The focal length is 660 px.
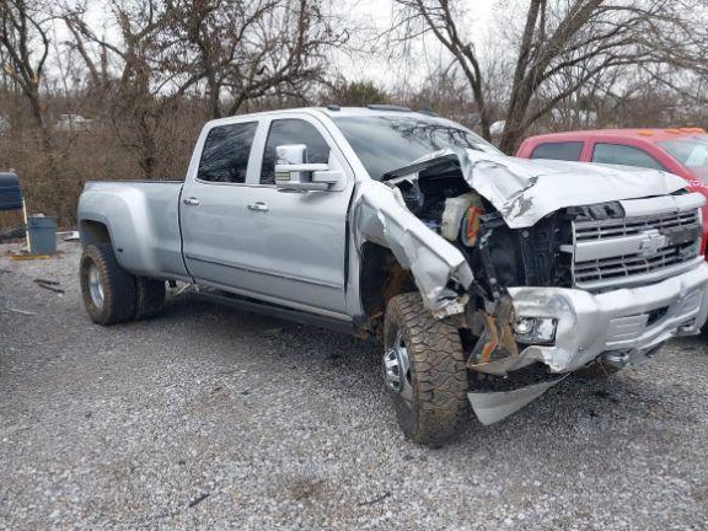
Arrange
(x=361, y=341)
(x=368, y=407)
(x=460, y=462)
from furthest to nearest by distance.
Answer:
(x=361, y=341), (x=368, y=407), (x=460, y=462)

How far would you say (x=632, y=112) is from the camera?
49.5 ft

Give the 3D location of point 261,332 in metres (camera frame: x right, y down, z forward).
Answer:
(-0.86, 0.62, 6.10)

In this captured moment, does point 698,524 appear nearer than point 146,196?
Yes

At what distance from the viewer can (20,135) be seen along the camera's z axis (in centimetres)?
1620

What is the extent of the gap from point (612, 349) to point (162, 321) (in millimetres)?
4759

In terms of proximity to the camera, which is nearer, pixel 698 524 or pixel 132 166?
pixel 698 524

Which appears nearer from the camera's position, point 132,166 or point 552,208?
point 552,208

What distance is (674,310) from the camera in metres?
3.46

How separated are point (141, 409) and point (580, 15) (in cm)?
1152

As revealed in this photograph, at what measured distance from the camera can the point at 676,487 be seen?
320cm

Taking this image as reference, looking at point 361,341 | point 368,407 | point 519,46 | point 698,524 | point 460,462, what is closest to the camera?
point 698,524

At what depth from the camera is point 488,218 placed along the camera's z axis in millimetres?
3301

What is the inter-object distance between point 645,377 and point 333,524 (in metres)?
2.73

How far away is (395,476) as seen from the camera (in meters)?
3.39

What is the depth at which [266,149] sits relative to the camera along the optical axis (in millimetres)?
4951

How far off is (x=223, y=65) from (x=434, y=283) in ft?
44.4

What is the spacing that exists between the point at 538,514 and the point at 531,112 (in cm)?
1311

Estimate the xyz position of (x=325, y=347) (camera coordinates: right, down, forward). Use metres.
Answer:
(-0.24, 0.69, 5.54)

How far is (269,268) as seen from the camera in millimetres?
4718

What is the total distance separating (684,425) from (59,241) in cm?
1210

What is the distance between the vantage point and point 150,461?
3610mm

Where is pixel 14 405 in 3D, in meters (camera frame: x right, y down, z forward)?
(-2.30, 0.94, 4.48)
